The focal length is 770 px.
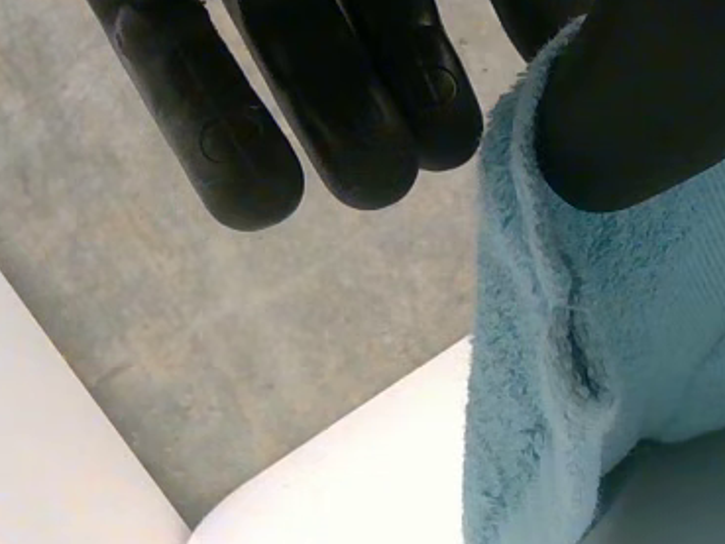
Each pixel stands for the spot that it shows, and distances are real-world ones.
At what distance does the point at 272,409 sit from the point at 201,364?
2.72 inches

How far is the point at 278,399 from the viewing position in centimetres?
66.5

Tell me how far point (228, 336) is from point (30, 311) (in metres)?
0.15

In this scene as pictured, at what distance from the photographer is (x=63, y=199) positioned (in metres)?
0.64

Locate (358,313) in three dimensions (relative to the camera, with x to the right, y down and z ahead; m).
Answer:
(-0.002, 0.034, 0.657)

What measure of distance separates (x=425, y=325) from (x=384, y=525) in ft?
0.81

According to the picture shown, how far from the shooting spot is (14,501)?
0.48 metres

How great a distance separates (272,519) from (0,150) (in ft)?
1.16

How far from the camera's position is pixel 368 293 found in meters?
0.65

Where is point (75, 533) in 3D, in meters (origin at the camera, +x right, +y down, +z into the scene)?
(-0.177, 0.162, 0.516)

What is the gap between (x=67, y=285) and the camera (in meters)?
0.65

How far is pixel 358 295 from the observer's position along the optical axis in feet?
2.15

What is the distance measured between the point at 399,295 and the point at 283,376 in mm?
117

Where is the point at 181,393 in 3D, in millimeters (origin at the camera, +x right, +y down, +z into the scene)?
(-146, 99, 662)

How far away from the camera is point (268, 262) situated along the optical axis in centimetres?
64.9

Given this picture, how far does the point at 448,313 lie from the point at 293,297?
13.1 cm

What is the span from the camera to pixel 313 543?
47.3 centimetres

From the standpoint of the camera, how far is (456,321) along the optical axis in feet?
2.16
